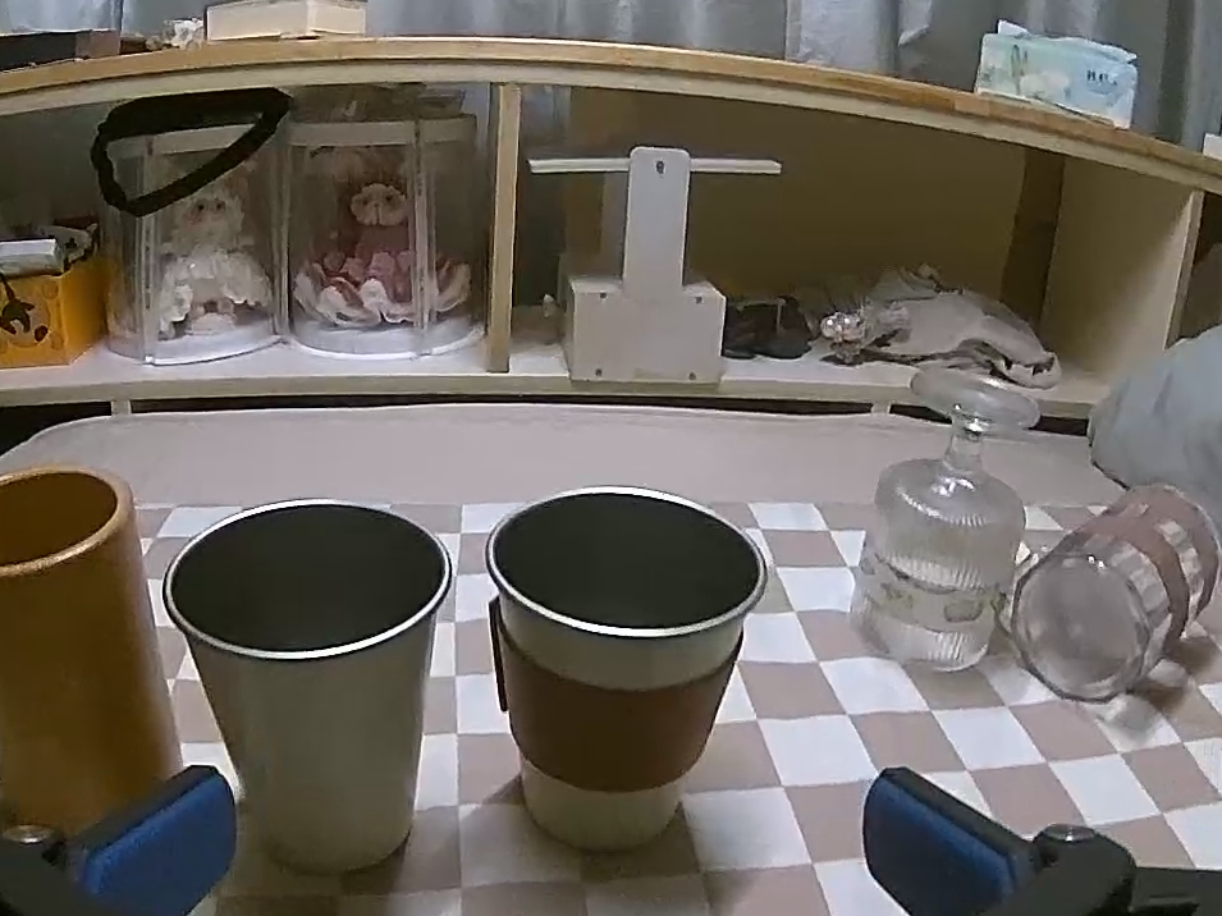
Input: The steel cup located at [312, 656] is how far from the camera? In centimetres, please.
Output: 23.8
Input: Measure the steel cup located at [312, 656] to the brown sleeve located at [621, 734], straight line. In centimetres, please.
Output: 9.6
Input: Depth estimate for the orange cylinder cup located at [54, 644], please. In centimetres, please.
Output: 24.7
Input: Measure the width of the steel cup located at [312, 656] from the image. In centimetres, please.
Output: 6.6
